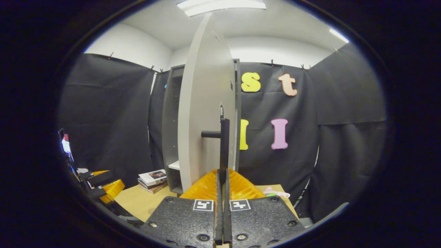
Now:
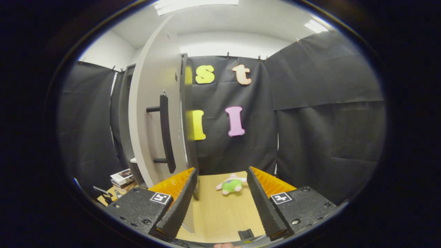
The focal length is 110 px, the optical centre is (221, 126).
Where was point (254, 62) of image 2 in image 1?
[298, 72]
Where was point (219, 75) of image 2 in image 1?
[265, 84]
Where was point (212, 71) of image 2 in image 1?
[258, 79]
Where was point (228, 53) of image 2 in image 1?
[272, 61]
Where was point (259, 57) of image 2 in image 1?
[302, 66]
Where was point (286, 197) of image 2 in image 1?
on the gripper
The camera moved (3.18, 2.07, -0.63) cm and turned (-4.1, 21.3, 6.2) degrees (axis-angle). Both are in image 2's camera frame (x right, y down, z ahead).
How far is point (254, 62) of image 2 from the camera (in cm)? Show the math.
Same point in image 1: (298, 72)
Lens distortion: too large to triangulate
Depth by eye ≈ 96.8 cm
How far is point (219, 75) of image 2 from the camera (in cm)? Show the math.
Same point in image 1: (265, 84)
Lens distortion: too large to triangulate
Depth by eye ≈ 96.0 cm
